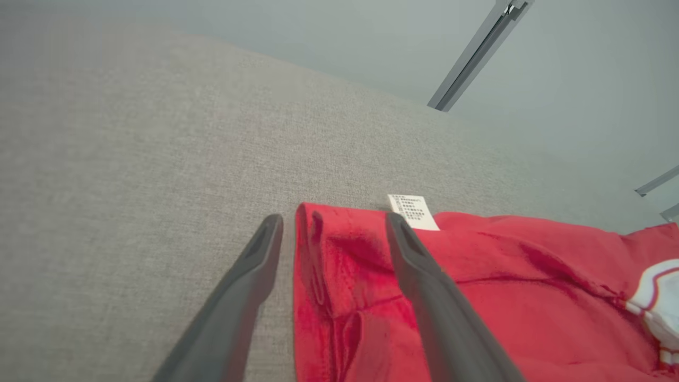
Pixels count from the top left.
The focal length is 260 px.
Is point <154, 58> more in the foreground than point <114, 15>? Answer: yes
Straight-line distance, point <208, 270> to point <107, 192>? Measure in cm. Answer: 6.5 cm
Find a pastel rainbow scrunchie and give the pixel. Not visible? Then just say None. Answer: None
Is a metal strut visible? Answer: yes
